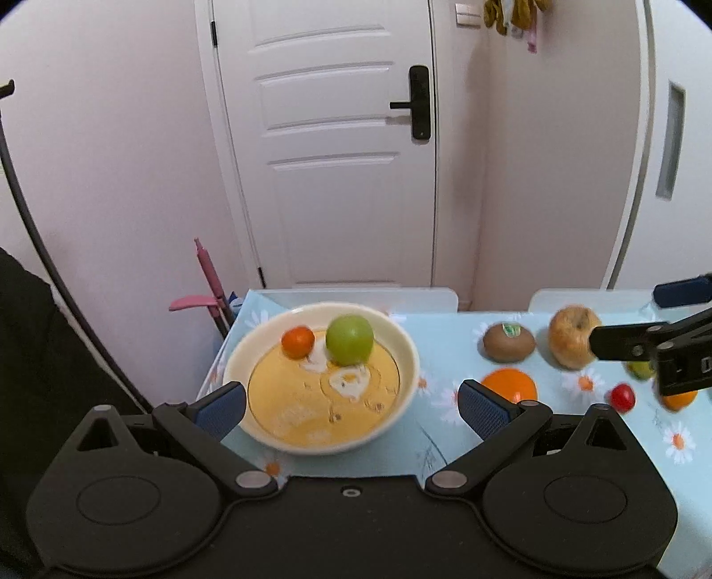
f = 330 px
Prompt: To reach the green fruit at pixel (349, 334), which vertical direction in the picture must the daisy-print blue cloth at pixel (431, 435) travel?
Response: up

Prompt: The daisy-print blue cloth at pixel (431, 435) is the destination. Which way should the small orange fruit at pixel (297, 340) be pushed: left or right?
Response: right

Prompt: Which way along the image's horizontal axis does the daisy-print blue cloth at pixel (431, 435) need to go to meet the small red fruit at pixel (621, 397)? Reply with left or right.
Response: right

Prompt: Does the green fruit at pixel (349, 334) have a width below 90 millimetres?
Response: yes

Prompt: Compared with the small red fruit at pixel (621, 397), is the green fruit at pixel (349, 334) on the right or the left in the picture?
Response: left

Prompt: Would the robot find the small orange fruit at pixel (297, 340) too wide for its fingers, which open to 20 millimetres?
Response: yes

